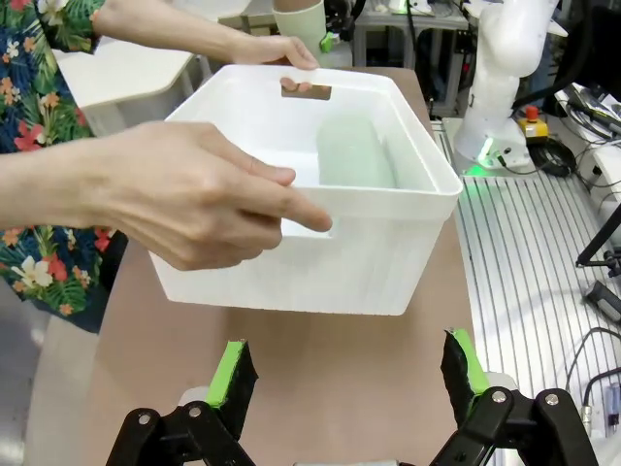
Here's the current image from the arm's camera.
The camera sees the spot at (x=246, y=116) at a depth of 20 inches.
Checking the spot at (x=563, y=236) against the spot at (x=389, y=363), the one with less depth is the spot at (x=389, y=363).
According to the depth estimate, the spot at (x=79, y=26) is 16 inches from the camera.
